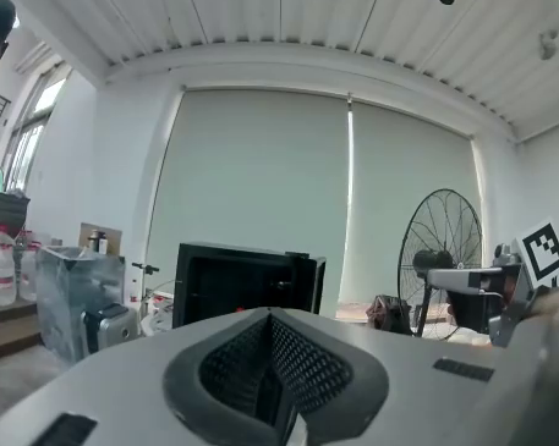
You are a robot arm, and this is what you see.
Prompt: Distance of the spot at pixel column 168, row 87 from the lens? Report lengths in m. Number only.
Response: 1.37

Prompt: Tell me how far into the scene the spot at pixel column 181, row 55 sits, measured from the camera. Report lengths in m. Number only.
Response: 1.32

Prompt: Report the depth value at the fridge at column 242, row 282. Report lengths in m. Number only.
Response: 0.57

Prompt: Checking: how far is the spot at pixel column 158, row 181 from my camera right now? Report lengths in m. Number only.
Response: 1.50

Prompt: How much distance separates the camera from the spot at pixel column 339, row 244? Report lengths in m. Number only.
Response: 1.50

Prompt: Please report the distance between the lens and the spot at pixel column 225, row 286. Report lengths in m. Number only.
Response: 0.56

